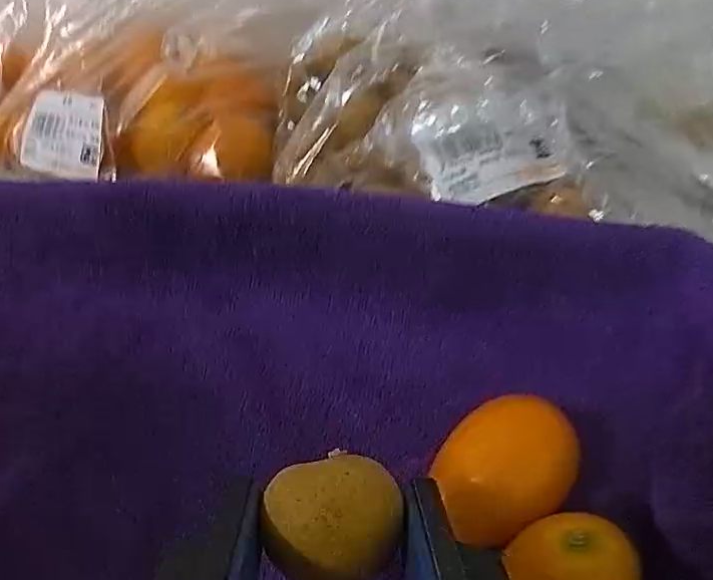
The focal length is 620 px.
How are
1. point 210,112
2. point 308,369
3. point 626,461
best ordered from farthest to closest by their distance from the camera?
point 210,112 → point 308,369 → point 626,461

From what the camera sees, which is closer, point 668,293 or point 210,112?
point 668,293

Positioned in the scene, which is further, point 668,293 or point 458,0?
point 458,0

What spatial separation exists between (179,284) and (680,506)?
0.534ft

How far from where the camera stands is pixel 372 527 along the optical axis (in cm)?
10.3

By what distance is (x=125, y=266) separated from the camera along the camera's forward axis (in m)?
0.200

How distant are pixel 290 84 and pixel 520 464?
0.588 ft

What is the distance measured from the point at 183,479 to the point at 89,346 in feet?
0.202

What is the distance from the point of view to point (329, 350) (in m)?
0.182

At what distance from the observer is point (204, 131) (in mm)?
235

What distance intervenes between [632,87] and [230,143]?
0.155 meters

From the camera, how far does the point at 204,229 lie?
7.49 inches

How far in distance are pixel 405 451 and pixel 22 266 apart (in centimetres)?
15.4

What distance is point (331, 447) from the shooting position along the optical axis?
161mm

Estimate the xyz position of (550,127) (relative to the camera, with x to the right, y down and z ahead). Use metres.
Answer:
(0.064, -0.055, 0.195)

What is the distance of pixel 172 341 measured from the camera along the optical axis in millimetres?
188

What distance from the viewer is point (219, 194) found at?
187 mm

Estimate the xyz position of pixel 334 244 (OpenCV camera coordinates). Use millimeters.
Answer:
(-7, -14, 184)

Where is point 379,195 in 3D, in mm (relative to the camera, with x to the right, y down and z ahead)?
(7, -28, 180)

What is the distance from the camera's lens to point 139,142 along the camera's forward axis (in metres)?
0.232

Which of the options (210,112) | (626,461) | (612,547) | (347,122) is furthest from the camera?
(210,112)

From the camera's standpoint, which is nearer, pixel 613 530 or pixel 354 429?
pixel 613 530
